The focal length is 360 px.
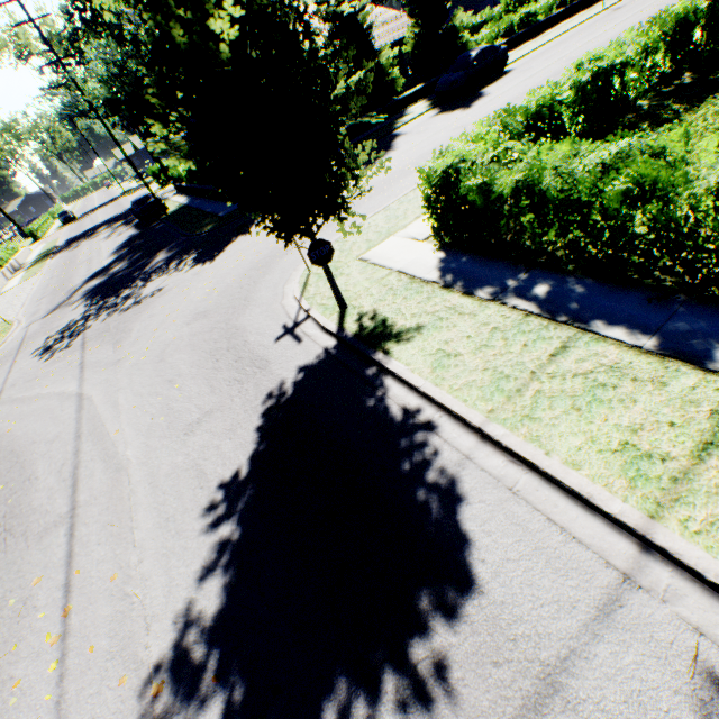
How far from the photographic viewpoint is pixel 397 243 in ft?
29.8

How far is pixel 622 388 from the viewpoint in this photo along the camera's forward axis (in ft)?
13.6

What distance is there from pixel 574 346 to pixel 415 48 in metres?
29.5

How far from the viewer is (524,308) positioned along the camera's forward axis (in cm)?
570

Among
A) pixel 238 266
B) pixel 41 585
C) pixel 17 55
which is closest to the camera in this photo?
pixel 41 585

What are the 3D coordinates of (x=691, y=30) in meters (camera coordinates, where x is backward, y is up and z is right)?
(-10.09, 9.22, 9.31)

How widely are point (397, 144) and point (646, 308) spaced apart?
52.6ft

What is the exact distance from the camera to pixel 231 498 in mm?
5074

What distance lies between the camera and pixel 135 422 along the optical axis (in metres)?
7.36

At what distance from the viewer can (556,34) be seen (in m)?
24.4

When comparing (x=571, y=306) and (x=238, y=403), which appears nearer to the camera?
(x=571, y=306)

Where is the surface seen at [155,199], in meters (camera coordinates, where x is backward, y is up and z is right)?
(-24.80, 11.04, -14.06)

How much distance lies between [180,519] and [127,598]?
1.00m

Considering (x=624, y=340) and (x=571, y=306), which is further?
(x=571, y=306)

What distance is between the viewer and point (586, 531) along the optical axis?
11.0ft

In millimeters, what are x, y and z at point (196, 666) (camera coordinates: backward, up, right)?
(-3645, -3115, -1657)

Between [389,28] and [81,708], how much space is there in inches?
1390

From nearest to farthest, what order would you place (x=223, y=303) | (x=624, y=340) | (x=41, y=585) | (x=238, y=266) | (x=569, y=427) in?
(x=569, y=427) → (x=624, y=340) → (x=41, y=585) → (x=223, y=303) → (x=238, y=266)

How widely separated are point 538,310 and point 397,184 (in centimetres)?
928

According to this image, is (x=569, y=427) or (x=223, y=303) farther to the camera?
(x=223, y=303)

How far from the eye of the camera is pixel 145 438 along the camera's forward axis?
6840 mm

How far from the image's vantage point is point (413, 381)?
5363mm

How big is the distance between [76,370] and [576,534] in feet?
41.4
